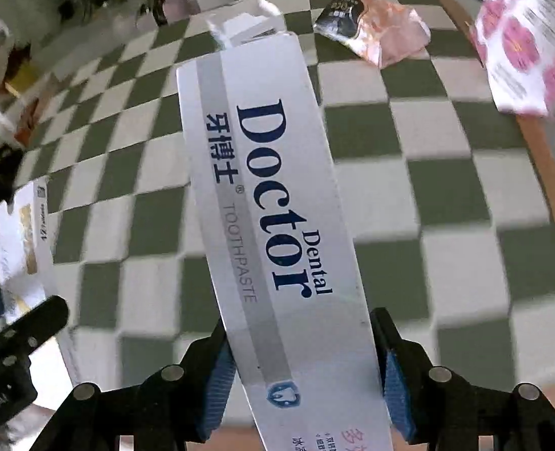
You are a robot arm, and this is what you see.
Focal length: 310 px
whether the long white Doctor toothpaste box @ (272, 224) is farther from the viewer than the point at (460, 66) No
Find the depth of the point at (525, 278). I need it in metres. 0.212 metres
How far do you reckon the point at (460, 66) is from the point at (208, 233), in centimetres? 40.1 centimetres
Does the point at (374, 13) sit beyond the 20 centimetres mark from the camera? Yes
